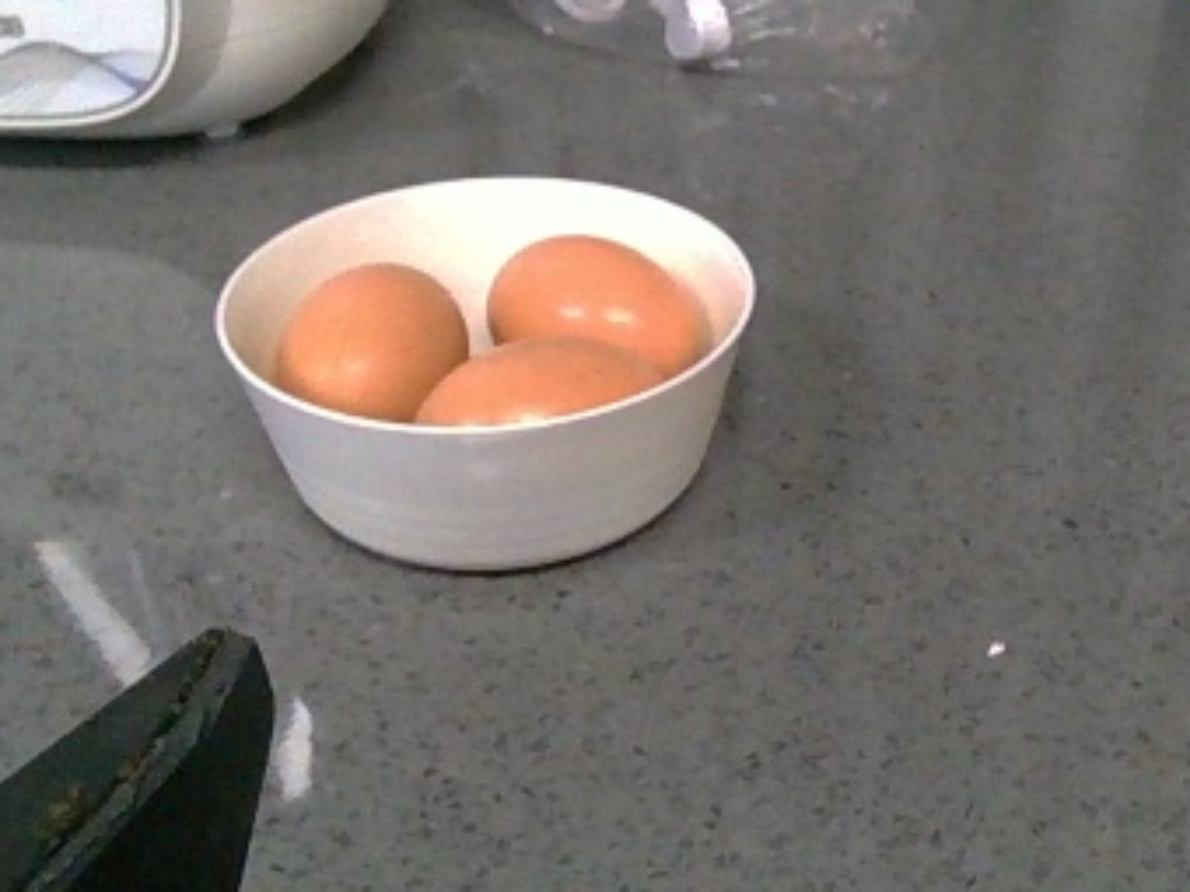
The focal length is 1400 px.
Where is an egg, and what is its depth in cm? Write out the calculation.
Location: (568, 285)
Endpoints: (495, 278), (707, 322)
Size in pixels = sqrt((707 - 495)**2 + (322 - 278)**2) = 217 px
True size ~ 5.3 cm
Distance = focal length * true size / size in pixels = 1400 * 5.3 / 217 = 34.2 cm
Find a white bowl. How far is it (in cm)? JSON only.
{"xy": [530, 494], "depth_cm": 27.9}
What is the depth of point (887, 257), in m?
0.44
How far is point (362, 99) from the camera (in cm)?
55.6
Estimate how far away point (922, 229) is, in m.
0.45
